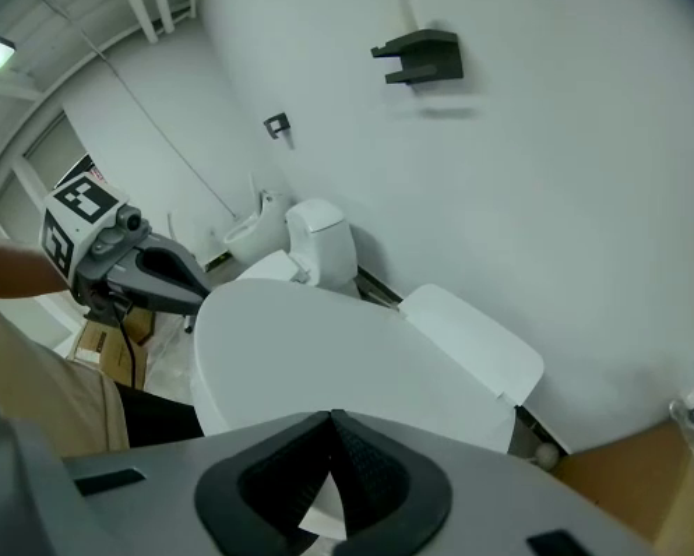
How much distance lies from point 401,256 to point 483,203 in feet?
1.59

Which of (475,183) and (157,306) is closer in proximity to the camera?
(157,306)

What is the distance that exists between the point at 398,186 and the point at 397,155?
108mm

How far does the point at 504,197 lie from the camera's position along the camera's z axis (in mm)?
417

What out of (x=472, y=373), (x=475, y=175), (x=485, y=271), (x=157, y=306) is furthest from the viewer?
(x=485, y=271)

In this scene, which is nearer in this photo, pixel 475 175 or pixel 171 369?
pixel 475 175

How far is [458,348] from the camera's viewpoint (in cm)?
45.8

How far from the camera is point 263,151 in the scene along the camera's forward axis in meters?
1.95

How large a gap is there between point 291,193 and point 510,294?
193.0cm

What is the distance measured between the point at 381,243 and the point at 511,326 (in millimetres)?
663

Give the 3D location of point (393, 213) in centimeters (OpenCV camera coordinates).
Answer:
(18.3, -26.0, 83.3)

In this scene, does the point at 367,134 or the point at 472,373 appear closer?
the point at 472,373

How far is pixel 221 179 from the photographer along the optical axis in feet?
6.41

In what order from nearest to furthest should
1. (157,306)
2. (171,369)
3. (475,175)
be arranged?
(157,306) < (475,175) < (171,369)

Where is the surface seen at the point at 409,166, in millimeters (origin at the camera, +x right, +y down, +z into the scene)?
(195, -346, 623)

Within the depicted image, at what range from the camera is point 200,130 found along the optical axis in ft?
5.33

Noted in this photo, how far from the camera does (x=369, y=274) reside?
1.37m

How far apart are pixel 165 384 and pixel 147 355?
625 millimetres

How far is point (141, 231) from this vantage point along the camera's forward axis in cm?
17.2

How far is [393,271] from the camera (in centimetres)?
108.7

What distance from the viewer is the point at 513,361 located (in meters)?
0.40

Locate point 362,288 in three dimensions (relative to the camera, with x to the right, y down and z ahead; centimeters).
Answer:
(9.9, 6.6, 135.9)

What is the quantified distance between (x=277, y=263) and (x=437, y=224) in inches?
29.17
